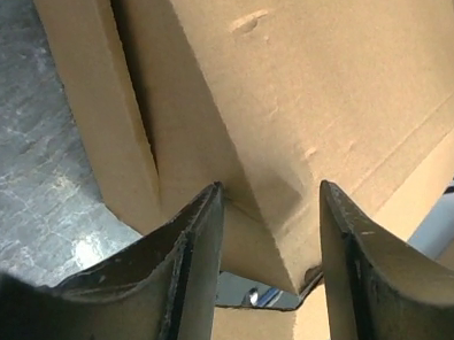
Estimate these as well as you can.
Q1. Measure the gap from the fingertips to the box at 249,7.
A1. 5.7 cm

